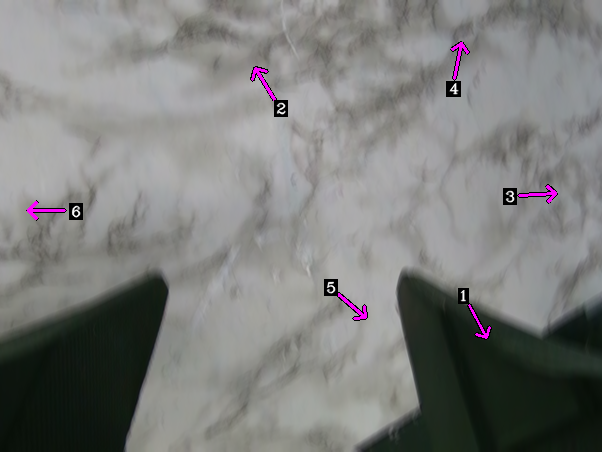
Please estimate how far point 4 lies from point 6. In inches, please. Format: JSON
{"result_in": 13.8}
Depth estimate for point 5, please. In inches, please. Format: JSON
{"result_in": 12.1}
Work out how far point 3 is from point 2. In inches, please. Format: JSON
{"result_in": 13.7}
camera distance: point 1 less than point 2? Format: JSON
{"result": true}
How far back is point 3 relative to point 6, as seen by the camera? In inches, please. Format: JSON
{"result_in": 8.9}
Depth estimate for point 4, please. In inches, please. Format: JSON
{"result_in": 14.0}
